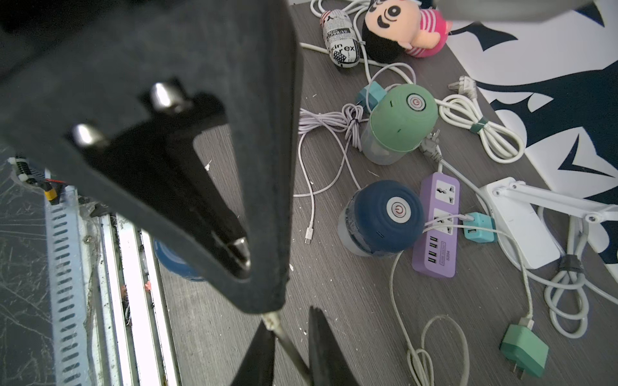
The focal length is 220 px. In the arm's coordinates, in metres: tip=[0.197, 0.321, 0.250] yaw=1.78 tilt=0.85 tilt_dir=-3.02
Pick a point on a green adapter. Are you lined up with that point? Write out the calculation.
Green adapter: pixel (524, 349)
Where the gripper would land, going straight down: (283, 298)
Error right in the picture ≈ 0.336 m
Error up in the picture ≈ -0.059 m
Picture right, in the arm's axes = (cos(yaw), sin(yaw)) = (cos(1.78), sin(1.78)) = (-0.208, 0.978)
Picture up, in the arm's axes = (-sin(yaw), cos(yaw)) = (-0.978, -0.208)
Move = error right * picture right + error up * picture up = 0.336 * (-0.208, 0.978) + (-0.059) * (-0.978, -0.208) = (-0.012, 0.341) m
Goal = tip + move = (0.197, 0.321) + (-0.012, 0.341) = (0.185, 0.662) m
Distance to move = sqrt((-0.012)^2 + 0.341^2) = 0.341 m
Lined up (within 0.02 m)? 0.341 >= 0.02, so no
